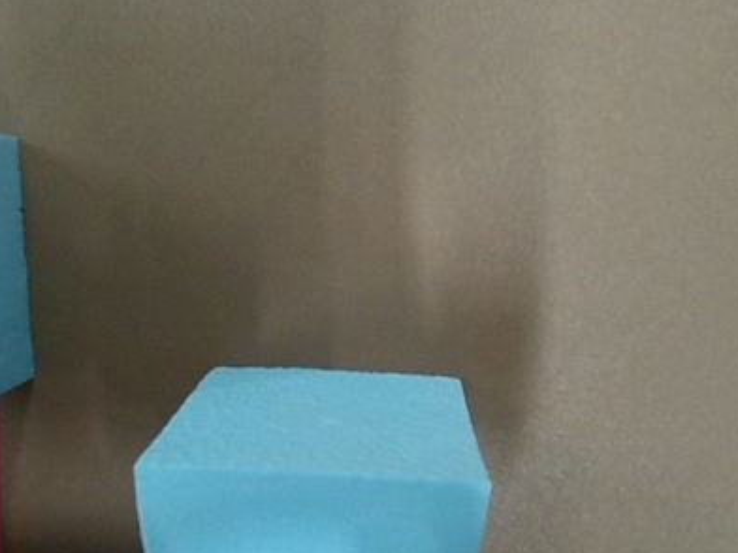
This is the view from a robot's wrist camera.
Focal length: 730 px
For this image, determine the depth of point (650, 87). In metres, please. roughly 0.16 metres
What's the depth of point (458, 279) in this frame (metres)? roughly 0.17 metres
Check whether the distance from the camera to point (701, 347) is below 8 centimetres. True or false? false
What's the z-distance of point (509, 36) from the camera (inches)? roughly 6 inches
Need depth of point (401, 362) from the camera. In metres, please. roughly 0.17 metres
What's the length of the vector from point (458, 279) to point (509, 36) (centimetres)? roughly 5 centimetres
